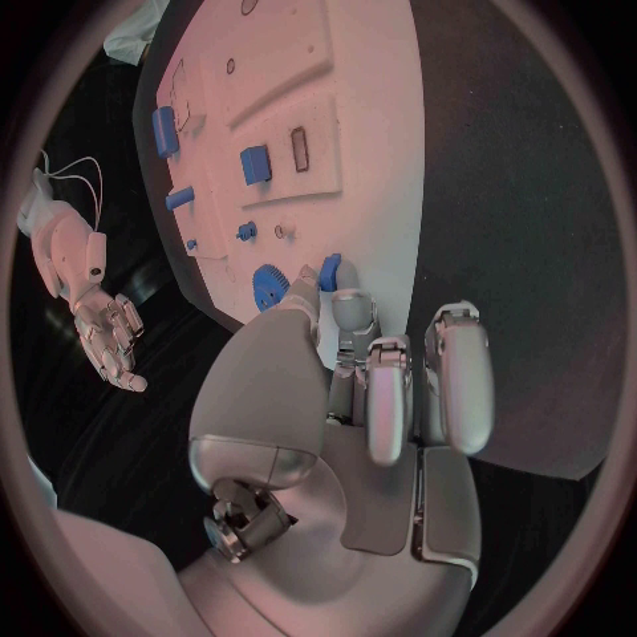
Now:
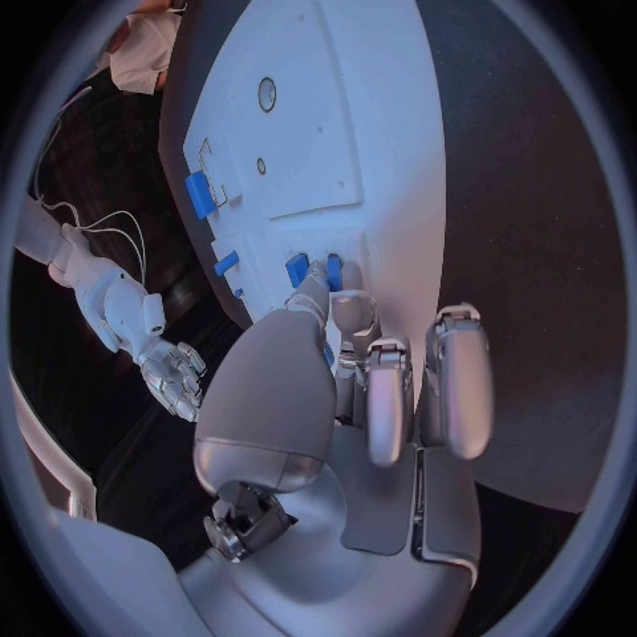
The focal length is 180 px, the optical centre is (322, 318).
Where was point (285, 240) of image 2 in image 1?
[244, 141]
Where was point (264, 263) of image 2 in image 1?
[220, 191]
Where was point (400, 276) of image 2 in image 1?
[377, 138]
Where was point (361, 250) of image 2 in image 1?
[330, 113]
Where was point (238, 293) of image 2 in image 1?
[190, 246]
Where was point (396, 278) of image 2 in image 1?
[372, 141]
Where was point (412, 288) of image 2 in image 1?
[393, 150]
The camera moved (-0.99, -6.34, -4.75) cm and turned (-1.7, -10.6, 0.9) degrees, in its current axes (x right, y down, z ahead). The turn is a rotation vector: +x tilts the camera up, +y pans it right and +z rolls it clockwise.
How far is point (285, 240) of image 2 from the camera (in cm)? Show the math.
Same point in image 1: (244, 141)
Lens distortion: too large to triangulate
Depth ≈ 17.3 cm
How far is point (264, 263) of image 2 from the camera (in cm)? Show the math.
Same point in image 1: (220, 191)
Lens distortion: too large to triangulate
Depth ≈ 23.5 cm
